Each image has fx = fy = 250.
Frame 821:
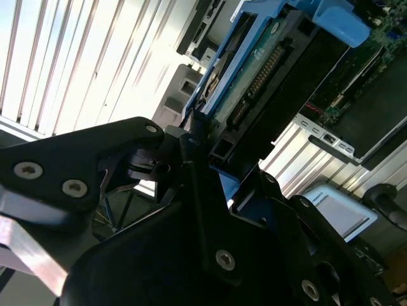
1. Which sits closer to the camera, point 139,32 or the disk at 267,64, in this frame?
The disk at 267,64.
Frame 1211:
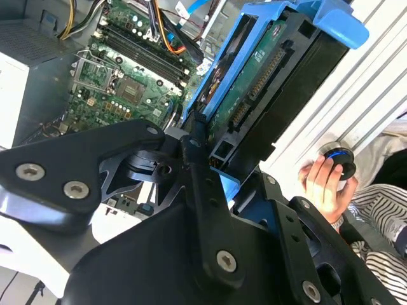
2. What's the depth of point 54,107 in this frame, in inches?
Approx. 16.5 inches.
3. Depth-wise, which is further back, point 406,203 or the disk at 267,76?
Point 406,203.
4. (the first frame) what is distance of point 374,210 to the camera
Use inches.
Approx. 26.2 inches.
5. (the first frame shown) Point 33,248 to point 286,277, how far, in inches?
Approx. 2.8 inches.
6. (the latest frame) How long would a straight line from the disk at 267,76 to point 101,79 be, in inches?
Approx. 15.4 inches.
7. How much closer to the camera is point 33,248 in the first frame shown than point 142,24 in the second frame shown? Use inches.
12.6 inches.
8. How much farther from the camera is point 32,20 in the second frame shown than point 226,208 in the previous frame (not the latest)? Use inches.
11.9 inches.
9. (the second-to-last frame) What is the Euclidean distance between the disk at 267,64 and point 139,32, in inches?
Approx. 17.0 inches.
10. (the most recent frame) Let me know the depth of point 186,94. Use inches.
Approx. 17.6 inches.
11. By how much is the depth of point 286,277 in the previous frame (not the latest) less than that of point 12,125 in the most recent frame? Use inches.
9.8 inches.
